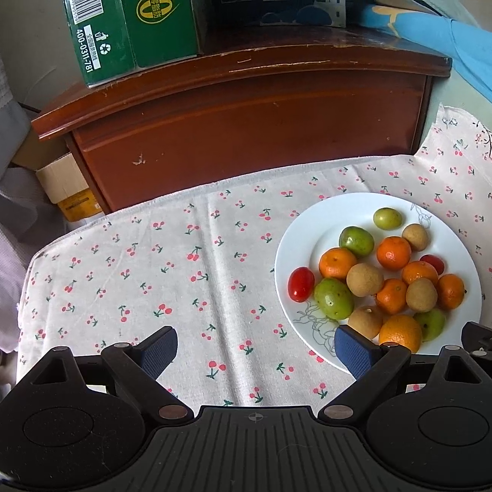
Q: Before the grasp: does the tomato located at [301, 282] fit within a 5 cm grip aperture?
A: yep
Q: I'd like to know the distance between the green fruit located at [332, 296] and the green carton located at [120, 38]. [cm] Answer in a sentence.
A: As the crow flies, the green fruit located at [332, 296] to the green carton located at [120, 38] is 28.5 cm.
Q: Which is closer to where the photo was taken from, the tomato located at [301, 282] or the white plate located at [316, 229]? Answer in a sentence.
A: Out of the tomato located at [301, 282] and the white plate located at [316, 229], closest to the camera is the tomato.
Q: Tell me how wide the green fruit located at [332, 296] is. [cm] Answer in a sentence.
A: In reality, the green fruit located at [332, 296] is 2.7 cm wide.
